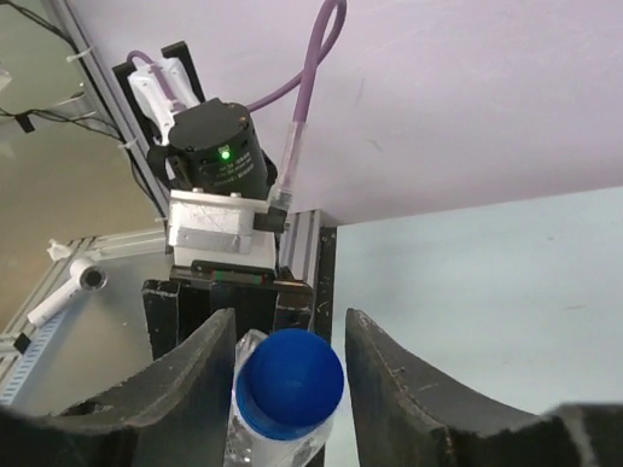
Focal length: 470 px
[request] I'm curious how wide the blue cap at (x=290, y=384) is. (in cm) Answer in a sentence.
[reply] It measures about 2.8 cm.
